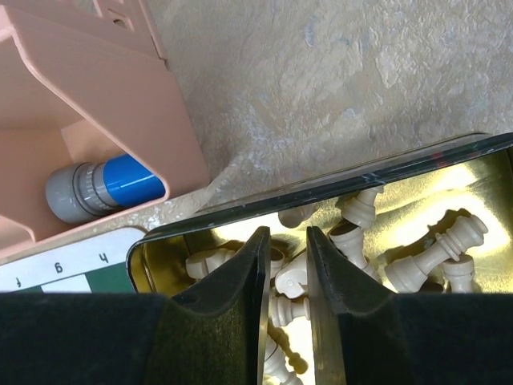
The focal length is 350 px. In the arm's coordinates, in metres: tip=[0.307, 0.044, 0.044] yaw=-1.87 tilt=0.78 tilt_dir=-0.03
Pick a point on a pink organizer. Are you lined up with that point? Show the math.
Pink organizer: pixel (64, 95)
Spot straight below the gripper: (292, 229)
Offset right in the image ≈ -0.061 m
Offset up in the image ≈ 0.053 m
Image right, in the arm's axes = (cos(yaw), sin(yaw)) = (cos(-1.87), sin(-1.87)) = (-0.295, -0.956)
Image up, in the arm's axes = (-sin(yaw), cos(yaw)) = (0.956, -0.295)
Move = offset right × image right + offset up × image up = -0.061 × (-0.295, -0.956) + 0.053 × (0.956, -0.295) = (0.069, 0.043) m
Target = tip + move = (0.307, 0.044) + (0.069, 0.043) = (0.376, 0.087) m
Distance to move = √(0.069² + 0.043²) = 0.081 m
Lined up (within 0.02 m)? 0.081 ≥ 0.02, so no
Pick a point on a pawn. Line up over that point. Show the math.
Pawn: pixel (359, 206)
Spot straight below the gripper: (292, 229)
Offset right in the image ≈ 0.029 m
Offset up in the image ≈ 0.009 m
Image right, in the arm's axes = (cos(yaw), sin(yaw)) = (cos(-1.87), sin(-1.87)) = (-0.295, -0.956)
Image up, in the arm's axes = (-sin(yaw), cos(yaw)) = (0.956, -0.295)
Move = offset right × image right + offset up × image up = 0.029 × (-0.295, -0.956) + 0.009 × (0.956, -0.295) = (0.000, -0.030) m
Target = tip + move = (0.307, 0.044) + (0.000, -0.030) = (0.307, 0.014) m
Distance to move = √(0.000² + (-0.030)²) = 0.030 m
Lined up before moving (within 0.02 m)? 0.030 ≥ 0.02, so no
